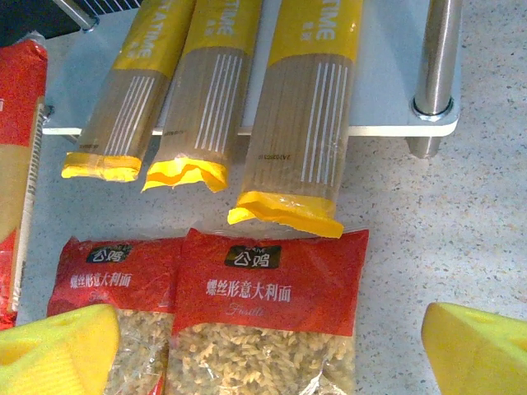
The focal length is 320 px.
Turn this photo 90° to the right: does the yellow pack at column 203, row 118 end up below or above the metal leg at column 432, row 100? above
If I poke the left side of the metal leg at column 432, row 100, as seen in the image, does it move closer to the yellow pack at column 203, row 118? no
